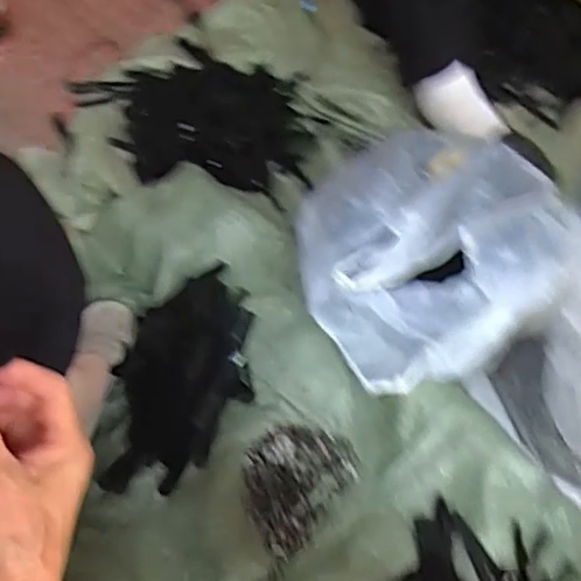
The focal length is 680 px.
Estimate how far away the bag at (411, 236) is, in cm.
81.5
